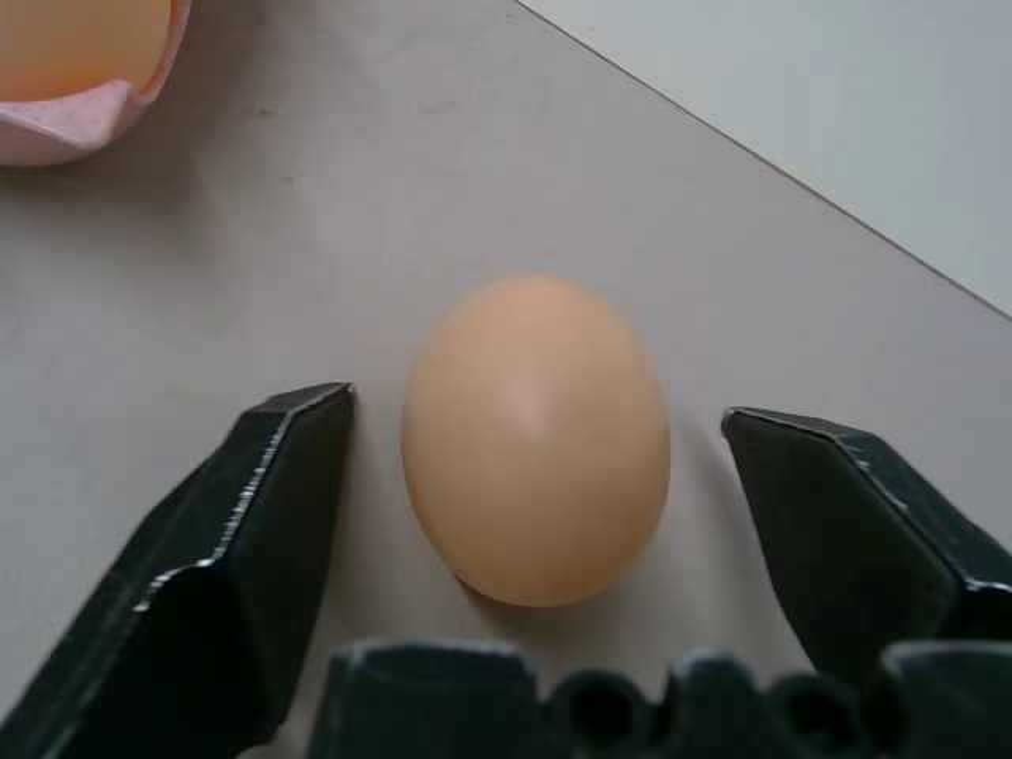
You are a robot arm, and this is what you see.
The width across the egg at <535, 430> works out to 0.038 m.
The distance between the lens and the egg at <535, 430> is 0.079 m.
